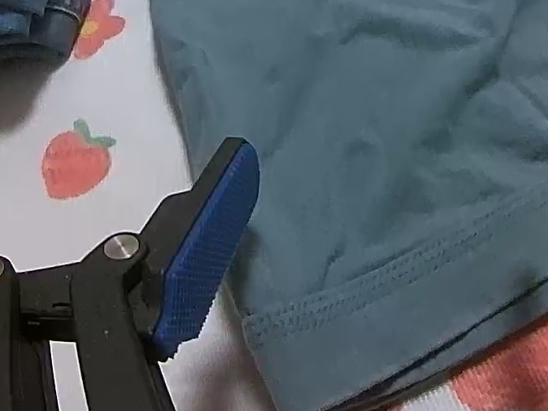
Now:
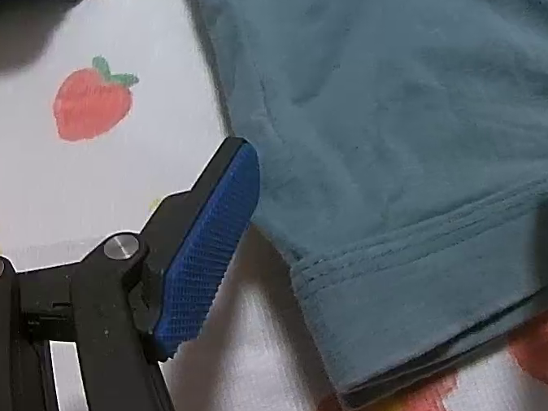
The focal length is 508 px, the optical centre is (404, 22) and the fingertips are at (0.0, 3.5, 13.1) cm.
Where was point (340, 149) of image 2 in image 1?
[289, 210]
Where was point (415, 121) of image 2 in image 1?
[359, 180]
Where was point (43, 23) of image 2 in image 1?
[29, 86]
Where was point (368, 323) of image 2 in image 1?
[311, 369]
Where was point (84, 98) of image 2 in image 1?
[69, 158]
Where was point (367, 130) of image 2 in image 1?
[315, 191]
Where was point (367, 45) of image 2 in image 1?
[317, 108]
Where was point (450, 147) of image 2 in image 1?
[388, 203]
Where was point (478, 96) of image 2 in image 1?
[418, 155]
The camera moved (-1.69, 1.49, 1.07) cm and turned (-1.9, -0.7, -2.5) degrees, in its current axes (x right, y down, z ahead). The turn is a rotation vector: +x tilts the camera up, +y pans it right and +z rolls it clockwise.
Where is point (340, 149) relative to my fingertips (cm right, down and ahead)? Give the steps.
Match in image 1: (289, 210)
Lens distortion: too large to triangulate
Depth by eye ≈ 13.7 cm
Right of the camera = (x − centre x) × depth / focal length = (340 − 404) × 13.7 / 508 = -1.7 cm
Down from the camera = (y − centre y) × depth / focal length = (149 − 22) × 13.7 / 508 = 3.4 cm
From the fingertips = (right, down, depth) − fingertips = (-1.7, 3.4, 13.7) − (0.0, 3.5, 13.1) = (-1.7, -0.1, 0.6) cm
Would closing now pinch that exact spot? maybe
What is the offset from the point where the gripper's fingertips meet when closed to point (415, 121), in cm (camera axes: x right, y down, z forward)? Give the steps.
Match in image 1: (359, 180)
Lens distortion: small
Without the rotation = (359, 180) rotated by (1.9, 0.7, 2.5) degrees = (359, 160)
Parallax in x = 359 − 415 = -56 px
Pixels from centre = 359 − 404 = -45 px
Depth = (focal length × move right − pixels from centre × move ahead) / parallax = (508 × (-1.69) − (-45) × 1.07) / (-56) = (-858.52 − (-48.15)) / (-56) = -810.37 / (-56) = 14.5 cm
Right of the camera = (x − centre x) × depth / focal length = (415 − 404) × 14.5 / 508 = 0.3 cm
Down from the camera = (y − centre y) × depth / focal length = (121 − 22) × 14.5 / 508 = 2.8 cm
From the fingertips = (right, down, depth) − fingertips = (0.3, 2.8, 14.5) − (0.0, 3.5, 13.1) = (0.3, -0.7, 1.4) cm
Would closing now pinch that exact spot? no
